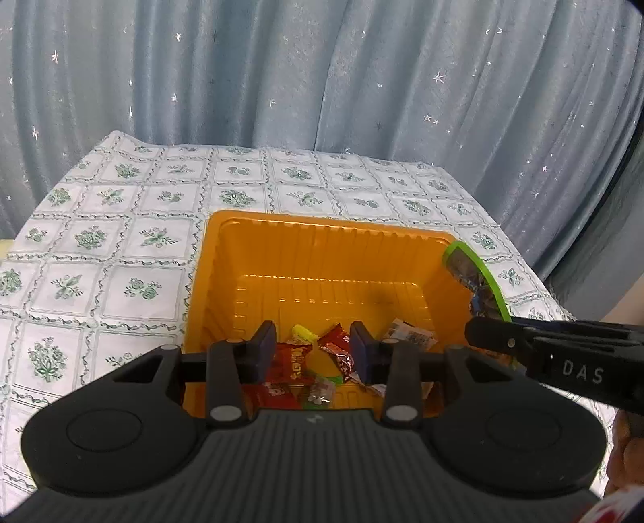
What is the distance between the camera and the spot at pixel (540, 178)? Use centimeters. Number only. 90.2
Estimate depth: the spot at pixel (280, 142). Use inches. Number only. 22.7
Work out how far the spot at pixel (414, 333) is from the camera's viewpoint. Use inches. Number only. 10.8
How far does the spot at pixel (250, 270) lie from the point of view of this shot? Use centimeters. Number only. 31.4
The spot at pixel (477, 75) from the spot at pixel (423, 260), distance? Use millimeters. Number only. 507
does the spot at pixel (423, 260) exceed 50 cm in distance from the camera no
